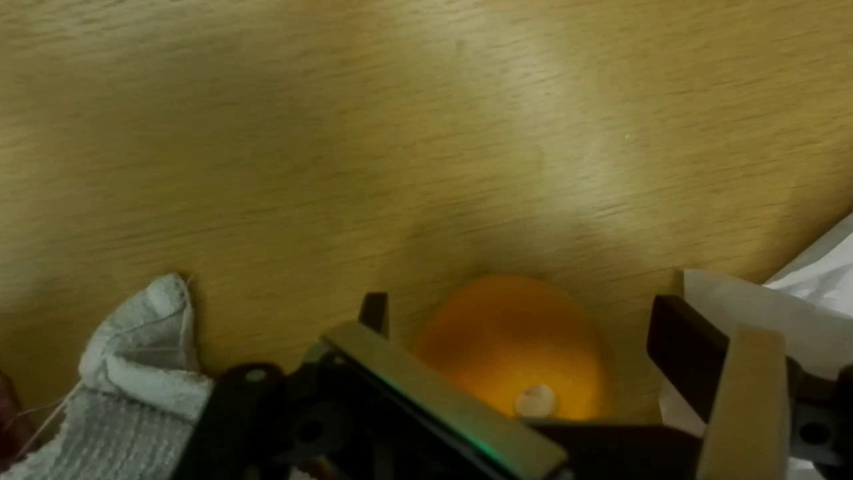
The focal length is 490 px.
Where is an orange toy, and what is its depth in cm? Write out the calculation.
Pixel: (510, 341)
Edge pixels: (446, 302), (611, 397)
Size in pixels = sqrt((611 - 446)**2 + (397 - 302)**2) = 190 px
Real size ~ 6.4 cm
Depth = focal length * real size / size in pixels = 490 * 6.4 / 190 = 16.5 cm
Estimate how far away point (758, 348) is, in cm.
11.6
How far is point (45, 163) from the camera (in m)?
0.184
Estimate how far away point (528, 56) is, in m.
0.190
